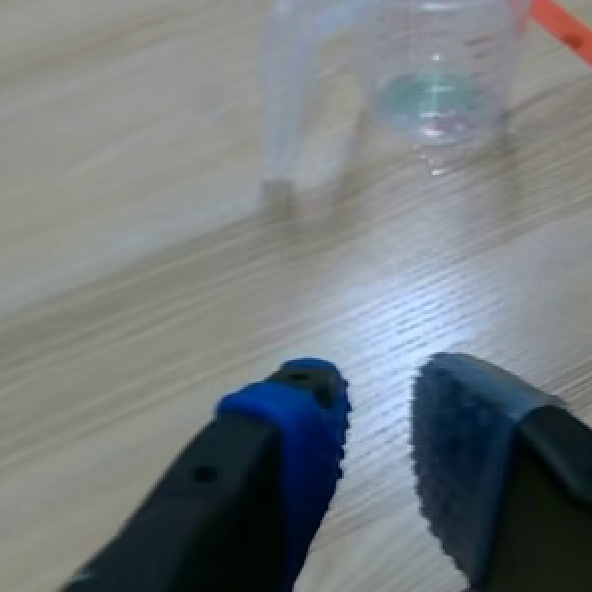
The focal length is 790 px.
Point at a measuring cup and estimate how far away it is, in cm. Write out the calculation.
Pixel: (434, 12)
Edge pixels: (266, 38), (520, 33)
Size in the image = √((520 − 266)² + (38 − 33)²) = 254 px
Real size ≈ 11.0 cm
Distance = focal length × real size / size in the image = 790 × 11.0 / 254 = 34.2 cm
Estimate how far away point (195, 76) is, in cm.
44.0
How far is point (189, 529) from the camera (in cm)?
9.9
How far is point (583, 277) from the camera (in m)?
0.338
